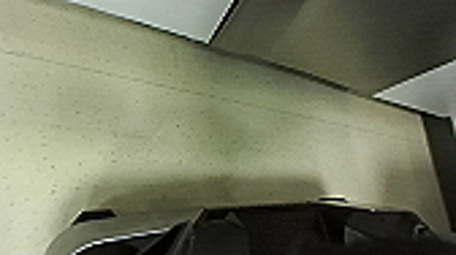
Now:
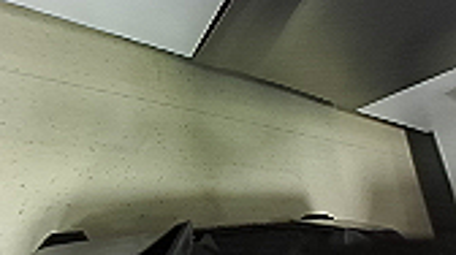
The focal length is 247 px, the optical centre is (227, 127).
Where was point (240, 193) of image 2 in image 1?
[256, 177]
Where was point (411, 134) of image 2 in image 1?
[427, 120]
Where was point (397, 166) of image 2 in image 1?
[412, 152]
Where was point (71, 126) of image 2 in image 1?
[95, 111]
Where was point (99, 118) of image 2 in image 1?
[120, 103]
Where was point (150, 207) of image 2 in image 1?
[171, 189]
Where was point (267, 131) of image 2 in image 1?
[282, 117]
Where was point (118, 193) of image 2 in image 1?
[141, 176]
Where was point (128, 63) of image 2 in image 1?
[146, 50]
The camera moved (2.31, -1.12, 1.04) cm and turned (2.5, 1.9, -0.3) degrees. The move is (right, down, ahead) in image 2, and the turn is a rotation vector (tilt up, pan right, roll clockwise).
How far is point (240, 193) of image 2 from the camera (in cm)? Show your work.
Match in image 1: (256, 177)
Lens distortion: small
Without the rotation = (256, 177) rotated by (-2.5, -1.9, 0.3) degrees = (248, 188)
Shift in x = 248 - 240 = 8 px, too small to triangulate
Estimated depth: about 67.8 cm
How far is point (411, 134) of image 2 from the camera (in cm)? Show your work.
Match in image 1: (427, 120)
Lens distortion: small
Without the rotation = (427, 120) rotated by (-2.5, -1.9, 0.3) degrees = (414, 132)
Shift in x = 414 - 411 = 3 px, too small to triangulate
Estimated depth: about 118.1 cm
